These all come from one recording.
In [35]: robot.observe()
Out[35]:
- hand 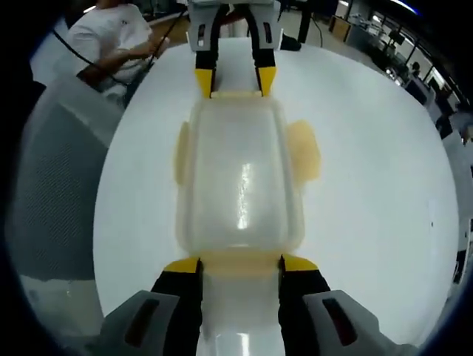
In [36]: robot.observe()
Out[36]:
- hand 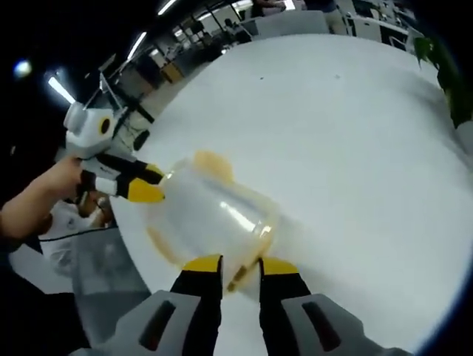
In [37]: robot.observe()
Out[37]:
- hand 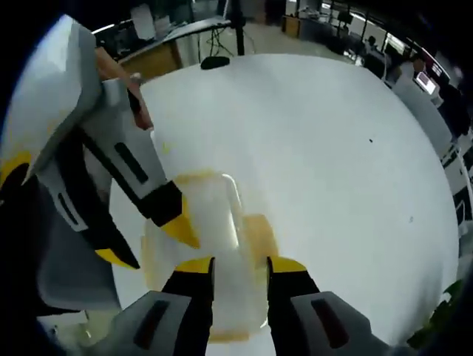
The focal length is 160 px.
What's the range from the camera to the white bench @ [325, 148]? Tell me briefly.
Looks like 25.3 centimeters.

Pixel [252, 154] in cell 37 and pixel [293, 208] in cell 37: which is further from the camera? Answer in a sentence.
Pixel [252, 154] in cell 37 lies farther out.

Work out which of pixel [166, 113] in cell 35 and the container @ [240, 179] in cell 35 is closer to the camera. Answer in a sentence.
The container @ [240, 179] in cell 35 is closer to the camera.

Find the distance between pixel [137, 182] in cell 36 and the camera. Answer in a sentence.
It's about 16.7 centimeters away.

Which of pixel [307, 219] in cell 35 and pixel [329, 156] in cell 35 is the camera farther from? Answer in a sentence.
Pixel [329, 156] in cell 35 sits farther back.

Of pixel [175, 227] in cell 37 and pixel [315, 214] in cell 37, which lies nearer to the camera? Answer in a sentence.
It looks like pixel [175, 227] in cell 37 is nearer.

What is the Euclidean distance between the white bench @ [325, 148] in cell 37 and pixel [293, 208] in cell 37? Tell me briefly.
Straight line: 13.5 centimeters.

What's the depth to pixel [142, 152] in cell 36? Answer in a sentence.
That's 51.5 centimeters.

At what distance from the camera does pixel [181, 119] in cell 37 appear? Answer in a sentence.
Pixel [181, 119] in cell 37 sits about 30.6 centimeters away.

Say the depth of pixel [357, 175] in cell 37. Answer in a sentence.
It's 22.6 centimeters away.

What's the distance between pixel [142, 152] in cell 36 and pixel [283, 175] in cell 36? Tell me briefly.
Best guess: 53.9 centimeters.

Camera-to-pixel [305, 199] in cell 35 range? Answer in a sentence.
It's 14.3 centimeters away.

